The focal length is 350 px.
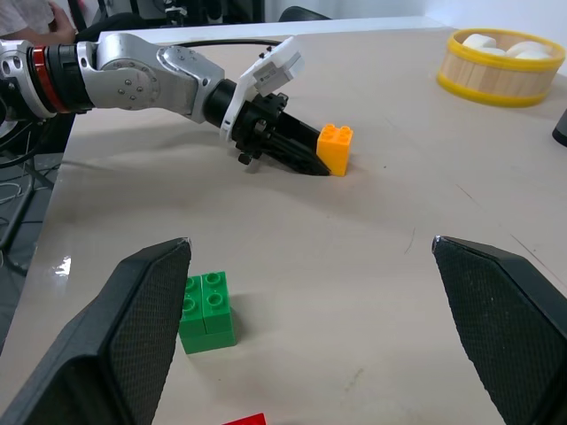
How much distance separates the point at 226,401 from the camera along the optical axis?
19.3 cm

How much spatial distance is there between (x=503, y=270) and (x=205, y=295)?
16.4 centimetres

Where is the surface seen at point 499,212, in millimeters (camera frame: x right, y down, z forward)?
(204, 1, 322)

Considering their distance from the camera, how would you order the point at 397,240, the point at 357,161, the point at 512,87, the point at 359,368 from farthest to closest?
the point at 512,87 → the point at 357,161 → the point at 397,240 → the point at 359,368

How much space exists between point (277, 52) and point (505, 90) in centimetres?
39.5

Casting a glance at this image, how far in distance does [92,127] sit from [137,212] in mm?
184

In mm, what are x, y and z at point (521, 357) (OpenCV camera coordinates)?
(46, 28, 66)

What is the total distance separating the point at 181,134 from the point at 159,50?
0.101m

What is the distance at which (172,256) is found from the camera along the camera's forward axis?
86 mm

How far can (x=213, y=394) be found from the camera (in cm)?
19.6

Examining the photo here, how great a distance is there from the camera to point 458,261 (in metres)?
0.088

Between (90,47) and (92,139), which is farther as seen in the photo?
(92,139)

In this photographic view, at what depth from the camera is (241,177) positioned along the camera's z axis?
1.150 feet

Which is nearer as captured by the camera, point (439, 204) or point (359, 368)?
point (359, 368)

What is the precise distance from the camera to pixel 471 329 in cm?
8.3

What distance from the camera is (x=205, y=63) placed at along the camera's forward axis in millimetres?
348

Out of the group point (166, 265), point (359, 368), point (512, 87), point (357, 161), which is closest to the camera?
point (166, 265)

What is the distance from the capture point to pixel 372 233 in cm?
29.6

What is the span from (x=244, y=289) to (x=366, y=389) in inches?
3.96

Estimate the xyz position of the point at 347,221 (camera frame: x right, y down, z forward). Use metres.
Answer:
(0.060, 0.010, 0.306)

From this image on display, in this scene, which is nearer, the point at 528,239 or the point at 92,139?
the point at 528,239

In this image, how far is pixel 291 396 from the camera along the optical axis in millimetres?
195

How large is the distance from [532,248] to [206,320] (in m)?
0.266
